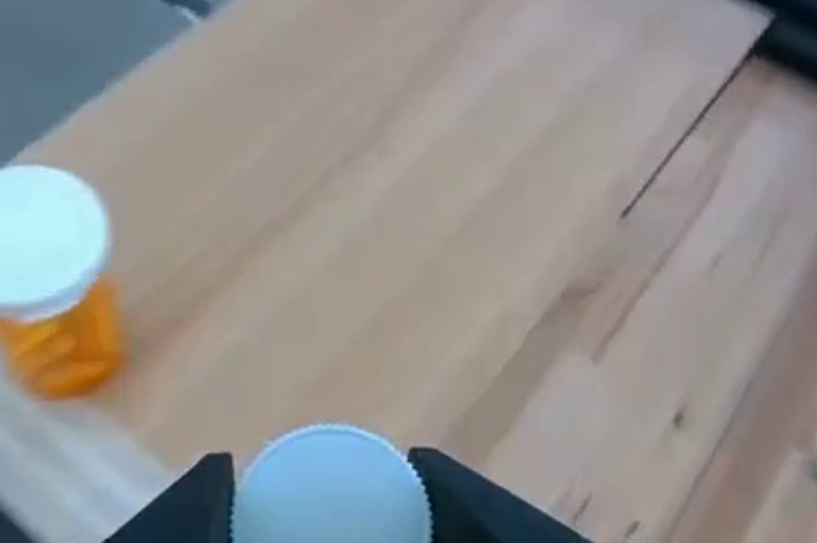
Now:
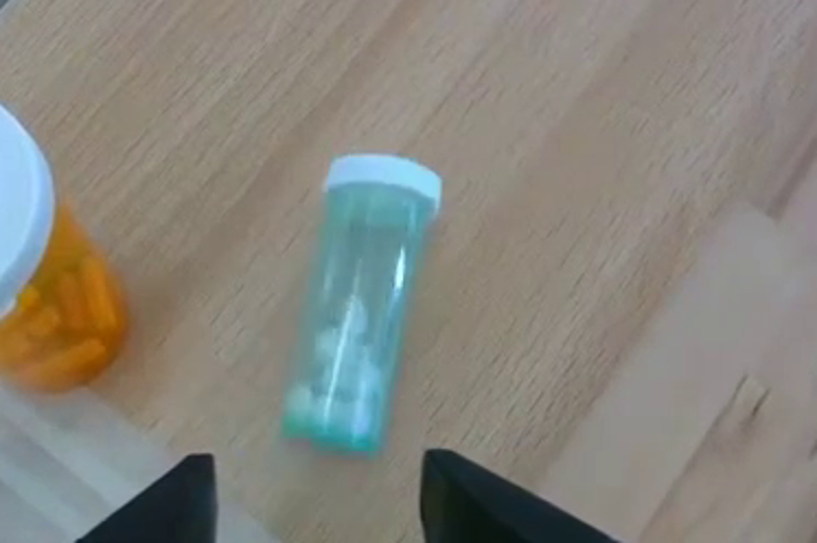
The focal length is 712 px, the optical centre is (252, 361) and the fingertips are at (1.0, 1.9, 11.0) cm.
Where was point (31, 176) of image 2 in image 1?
[98, 227]
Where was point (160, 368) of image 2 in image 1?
[144, 390]
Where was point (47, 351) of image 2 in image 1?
[63, 364]
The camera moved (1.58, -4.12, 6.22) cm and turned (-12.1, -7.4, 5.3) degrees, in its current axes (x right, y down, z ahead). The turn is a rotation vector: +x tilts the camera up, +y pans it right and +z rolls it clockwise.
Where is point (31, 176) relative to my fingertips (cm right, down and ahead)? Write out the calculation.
Match in image 1: (98, 227)
Lens distortion: small
With the camera's turn undone = (98, 227) rotated by (12.1, 7.4, -5.3) degrees = (167, 79)
Parallax in x = 167 - 31 = 136 px
Pixels from centre = 167 - 252 = -85 px
Depth = (focal length · move right - pixels from centre · move ahead) / parallax = (712 · 1.58 - (-85) · 6.22) / 136 = (1124.96 - (-528.7)) / 136 = 1653.66 / 136 = 12.2 cm
Right of the camera = (x - centre x) · depth / focal length = (31 - 252) · 12.2 / 712 = -3.8 cm
Down from the camera = (y - centre y) · depth / focal length = (176 - 361) · 12.2 / 712 = -3.2 cm
From the fingertips = (right, down, depth) - fingertips = (-3.8, -3.2, 12.2) - (1.0, 1.9, 11.0) = (-4.8, -5.1, 1.2) cm
Between the fingers? no
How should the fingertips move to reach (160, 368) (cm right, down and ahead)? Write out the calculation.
Match in image 1: (144, 390)
Lens distortion: small
With the camera's turn undone = (144, 390) rotated by (12.1, 7.4, -5.3) degrees = (232, 245)
Parallax in y = 245 - 368 = -123 px
Pixels from centre = 245 - 361 = -116 px
Depth = (focal length · move down - pixels from centre · move ahead) / parallax = (712 · (-4.12) - (-116) · 6.22) / (-123) = (-2933.44 - (-721.52)) / (-123) = -2211.92 / (-123) = 18.0 cm
Right of the camera = (x - centre x) · depth / focal length = (160 - 252) · 18.0 / 712 = -2.3 cm
Down from the camera = (y - centre y) · depth / focal length = (368 - 361) · 18.0 / 712 = 0.2 cm
From the fingertips = (right, down, depth) - fingertips = (-2.3, 0.2, 18.0) - (1.0, 1.9, 11.0) = (-3.3, -1.7, 7.0) cm
Between the fingers? no
